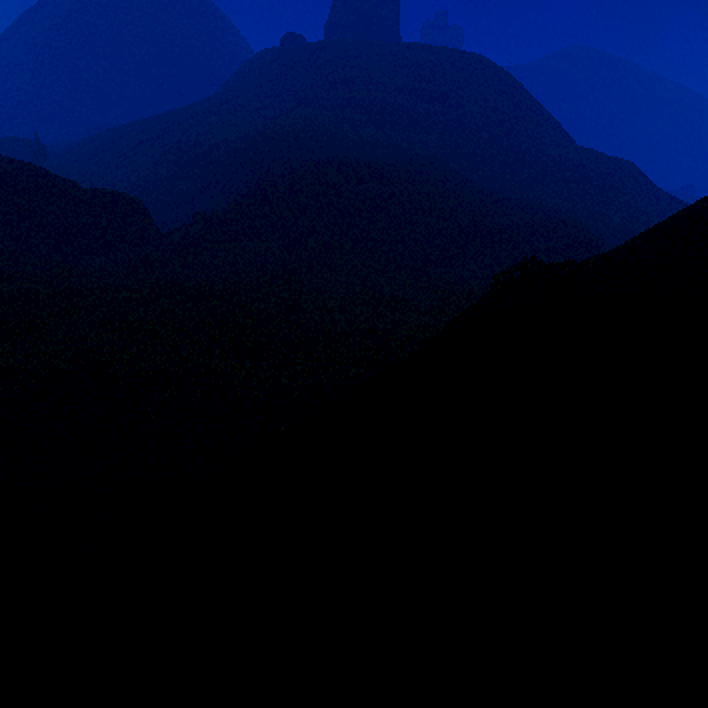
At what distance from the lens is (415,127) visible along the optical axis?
62887mm

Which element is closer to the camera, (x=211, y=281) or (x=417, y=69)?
(x=211, y=281)

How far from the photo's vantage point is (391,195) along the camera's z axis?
134 feet

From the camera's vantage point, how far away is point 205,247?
3382cm

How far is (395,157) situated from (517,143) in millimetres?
20278

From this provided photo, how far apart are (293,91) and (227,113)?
27.8 feet

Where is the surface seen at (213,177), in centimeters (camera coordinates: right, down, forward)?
(-1158, -1476, 5379)

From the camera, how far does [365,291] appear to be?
27122 millimetres

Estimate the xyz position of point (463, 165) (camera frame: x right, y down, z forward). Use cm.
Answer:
(1022, -1750, 5756)

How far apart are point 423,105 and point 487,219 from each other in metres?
31.4

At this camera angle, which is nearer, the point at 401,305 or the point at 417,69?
the point at 401,305

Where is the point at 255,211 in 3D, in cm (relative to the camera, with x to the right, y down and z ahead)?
(-561, -827, 3724)

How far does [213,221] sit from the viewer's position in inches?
1431

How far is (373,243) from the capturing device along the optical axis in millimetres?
35850

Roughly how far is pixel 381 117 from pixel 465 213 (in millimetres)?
26479

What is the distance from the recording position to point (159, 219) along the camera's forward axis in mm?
54613

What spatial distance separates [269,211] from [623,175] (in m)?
44.1

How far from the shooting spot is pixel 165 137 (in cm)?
6957

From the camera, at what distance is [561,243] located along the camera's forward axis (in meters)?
42.7

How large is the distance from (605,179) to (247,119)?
38337 millimetres
